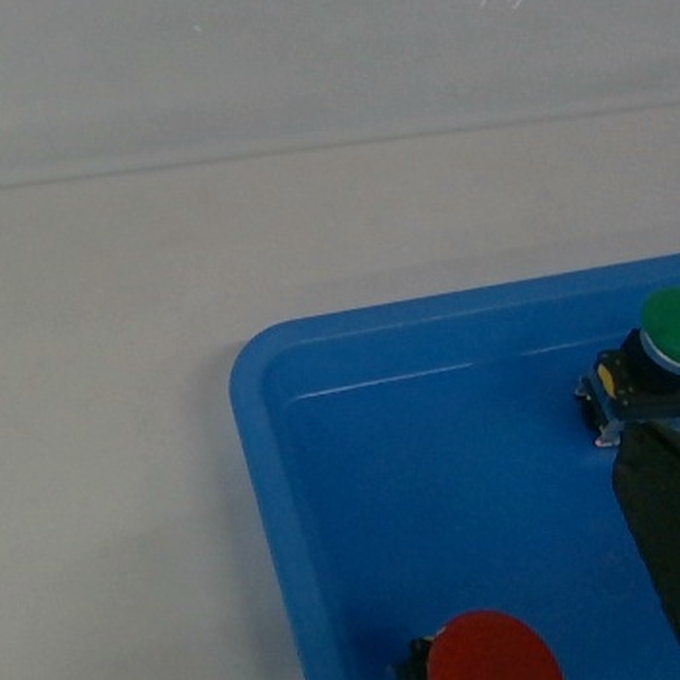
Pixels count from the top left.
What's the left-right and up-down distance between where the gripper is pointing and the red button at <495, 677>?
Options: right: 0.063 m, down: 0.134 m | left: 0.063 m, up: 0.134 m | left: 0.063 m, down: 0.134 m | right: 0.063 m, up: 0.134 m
right: 0.063 m, down: 0.134 m
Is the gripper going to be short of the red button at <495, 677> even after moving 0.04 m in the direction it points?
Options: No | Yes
Yes
